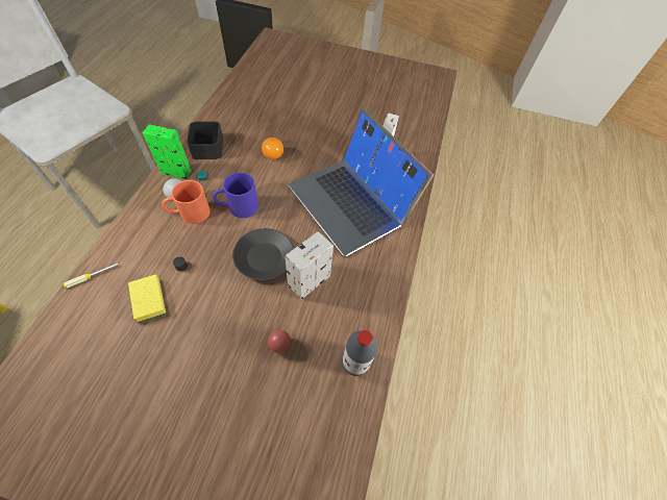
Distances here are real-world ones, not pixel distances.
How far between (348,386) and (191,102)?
220.2 centimetres

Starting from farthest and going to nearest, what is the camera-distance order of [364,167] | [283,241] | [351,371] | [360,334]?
[364,167], [283,241], [351,371], [360,334]

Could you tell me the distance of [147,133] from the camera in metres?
1.075

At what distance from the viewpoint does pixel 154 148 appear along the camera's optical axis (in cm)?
111.9

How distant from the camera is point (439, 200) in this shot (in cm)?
210.8

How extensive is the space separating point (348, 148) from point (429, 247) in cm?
88.7

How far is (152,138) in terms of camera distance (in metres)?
1.084

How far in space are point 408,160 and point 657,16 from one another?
1.985 meters

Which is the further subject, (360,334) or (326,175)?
(326,175)

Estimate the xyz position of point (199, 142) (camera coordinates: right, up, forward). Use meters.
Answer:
(-0.457, 0.368, 1.299)

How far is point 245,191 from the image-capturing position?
1166mm

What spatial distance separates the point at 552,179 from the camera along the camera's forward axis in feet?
7.366

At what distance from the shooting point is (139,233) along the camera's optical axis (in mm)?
1091

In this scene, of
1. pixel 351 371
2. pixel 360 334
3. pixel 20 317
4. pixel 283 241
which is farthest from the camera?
pixel 20 317

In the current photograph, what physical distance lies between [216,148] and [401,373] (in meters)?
1.132

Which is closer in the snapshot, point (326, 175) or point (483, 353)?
point (326, 175)

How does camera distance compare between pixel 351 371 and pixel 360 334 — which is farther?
pixel 351 371

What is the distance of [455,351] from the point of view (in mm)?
1651

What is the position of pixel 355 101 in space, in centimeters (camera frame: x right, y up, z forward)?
(8.7, 57.3, 146.9)

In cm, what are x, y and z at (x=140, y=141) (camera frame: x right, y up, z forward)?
(-91.7, 51.7, 180.4)

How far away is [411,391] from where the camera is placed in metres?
1.551

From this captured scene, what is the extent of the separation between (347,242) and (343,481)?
1.947ft

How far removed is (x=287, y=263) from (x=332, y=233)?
0.787 ft
